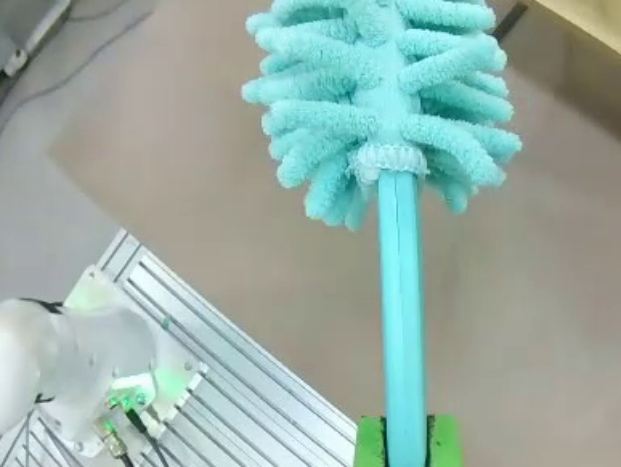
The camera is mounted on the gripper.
Input: What is the direct line distance between point <125, 408> and the duster handle at <403, 316>? Measure in inches.
Output: 26.7in.
Input: What is the direct line distance between point <44, 206> and point <464, 55>? Measure in inches.
Output: 73.8in.
Input: What is the direct line distance between point <363, 93> and point <342, 228>? Measure in inches.
Output: 19.1in.
Input: What is the direct line distance between point <448, 219> and point <361, 281>? Measure in inches.
Output: 4.4in.
Input: What's the range from the camera to point <464, 55>? Measure in inches.
Output: 4.9in.
Input: What's nearer the camera in this picture, point <44, 206> or the duster handle at <403, 316>?
Output: The duster handle at <403, 316>.
Input: Depth of point <125, 408> from the viewer? Measure in inches.
Output: 28.0in.
Input: Range to point <361, 281>? Measure in inches.
Output: 23.3in.
